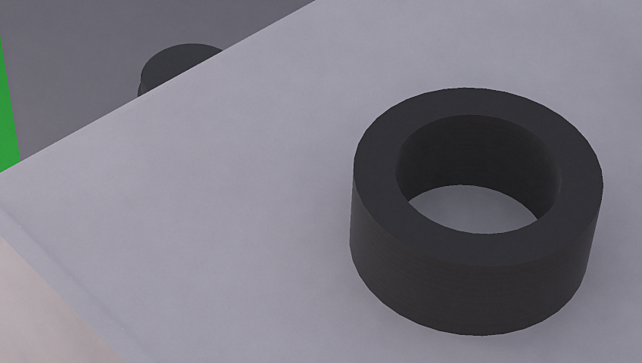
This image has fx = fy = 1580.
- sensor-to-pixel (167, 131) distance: 80.1 centimetres.
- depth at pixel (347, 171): 78.4 centimetres.
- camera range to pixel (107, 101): 146.0 centimetres.
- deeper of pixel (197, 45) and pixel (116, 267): Pixel (197, 45).
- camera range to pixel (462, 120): 74.7 centimetres.
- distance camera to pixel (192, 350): 70.4 centimetres.
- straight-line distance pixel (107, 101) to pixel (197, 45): 18.6 centimetres.
